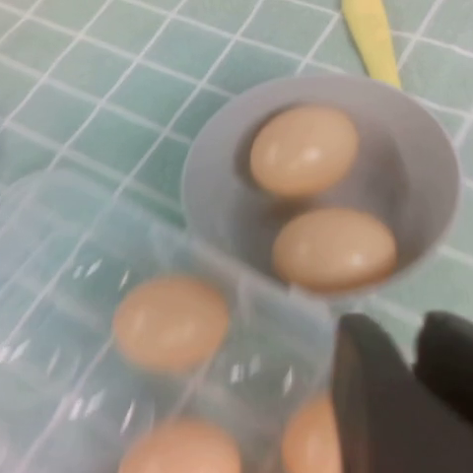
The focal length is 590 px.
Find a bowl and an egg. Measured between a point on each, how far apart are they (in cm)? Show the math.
Bowl: pixel (403, 179), depth ~ 26.6 cm
Egg: pixel (304, 150), depth ~ 25.9 cm
Difference in the image plane ~ 4.6 cm
Depth difference = 26.6 - 25.9 = 0.7 cm
Distance = sqrt(difference in the image plane**2 + depth difference**2) = sqrt(4.6**2 + 0.7**2) = 4.7 cm
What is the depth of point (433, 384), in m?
0.109
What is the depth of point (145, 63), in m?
0.330
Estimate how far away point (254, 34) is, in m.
0.323
